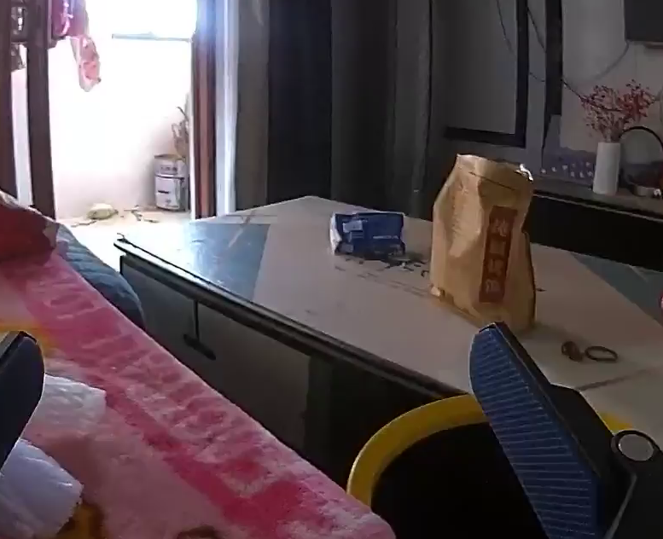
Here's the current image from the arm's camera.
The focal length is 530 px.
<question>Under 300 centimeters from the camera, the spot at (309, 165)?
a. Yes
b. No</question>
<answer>a</answer>
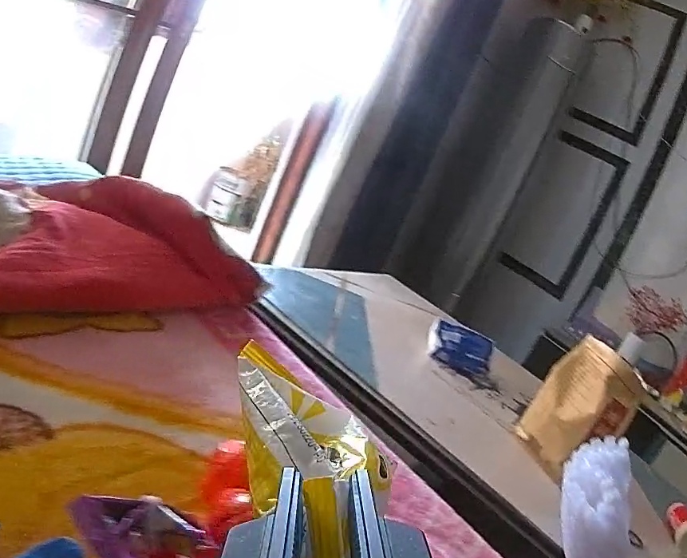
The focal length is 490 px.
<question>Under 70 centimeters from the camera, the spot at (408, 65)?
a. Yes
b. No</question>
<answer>b</answer>
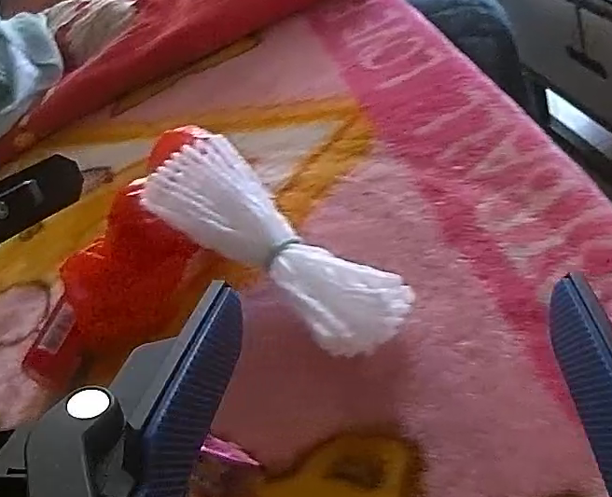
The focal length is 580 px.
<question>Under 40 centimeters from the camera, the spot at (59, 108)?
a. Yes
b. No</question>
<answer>b</answer>
